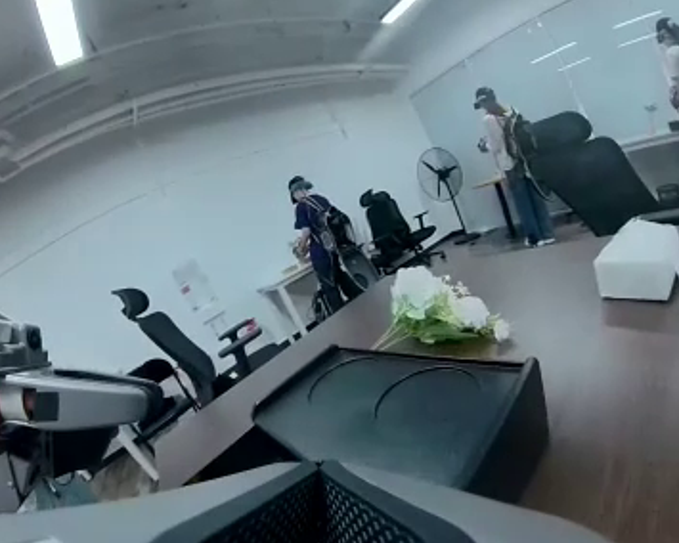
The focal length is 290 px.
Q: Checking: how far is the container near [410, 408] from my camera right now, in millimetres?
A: 196 mm.
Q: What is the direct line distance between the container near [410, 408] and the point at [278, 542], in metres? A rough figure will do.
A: 0.15 m.
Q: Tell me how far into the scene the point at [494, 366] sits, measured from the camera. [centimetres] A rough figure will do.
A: 19 cm.
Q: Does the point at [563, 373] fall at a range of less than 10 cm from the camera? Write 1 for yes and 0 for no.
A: 0
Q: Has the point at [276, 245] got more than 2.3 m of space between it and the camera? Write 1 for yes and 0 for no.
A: 1
